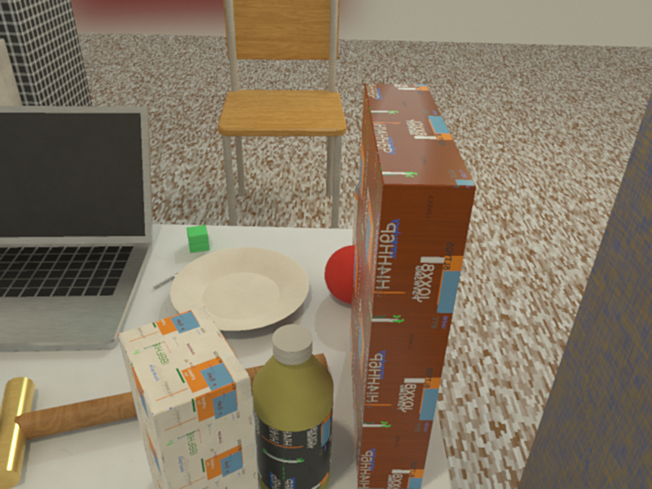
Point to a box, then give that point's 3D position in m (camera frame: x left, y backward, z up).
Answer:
[403,278], at (-0.051, -0.374, -0.022)

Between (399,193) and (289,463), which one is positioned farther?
(289,463)

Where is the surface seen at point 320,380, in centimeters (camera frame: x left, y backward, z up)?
(0.4, -43.3, -10.4)

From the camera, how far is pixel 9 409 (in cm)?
53.1

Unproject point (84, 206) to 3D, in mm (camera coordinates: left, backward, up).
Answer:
(338, -791, 53)

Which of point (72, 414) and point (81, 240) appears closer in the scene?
point (72, 414)

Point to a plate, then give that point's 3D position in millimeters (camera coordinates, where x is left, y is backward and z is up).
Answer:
(241, 287), at (109, -733, -55)

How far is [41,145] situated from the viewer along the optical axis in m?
0.780

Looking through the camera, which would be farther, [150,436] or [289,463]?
[289,463]

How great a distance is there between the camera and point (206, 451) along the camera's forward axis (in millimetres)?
389

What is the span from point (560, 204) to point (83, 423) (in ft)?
7.582

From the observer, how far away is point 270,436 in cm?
43.9

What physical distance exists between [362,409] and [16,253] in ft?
1.840

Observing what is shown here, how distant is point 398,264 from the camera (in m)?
0.368

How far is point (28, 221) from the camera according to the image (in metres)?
0.789

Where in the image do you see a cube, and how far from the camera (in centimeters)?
(198, 239), 79.4 centimeters

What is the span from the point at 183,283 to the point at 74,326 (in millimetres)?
136

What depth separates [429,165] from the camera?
1.179 ft

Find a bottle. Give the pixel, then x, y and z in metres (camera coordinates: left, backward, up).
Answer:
(293, 414), at (0.024, -0.421, -0.126)

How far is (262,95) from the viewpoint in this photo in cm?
217.5

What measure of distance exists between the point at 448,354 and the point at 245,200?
3.795ft
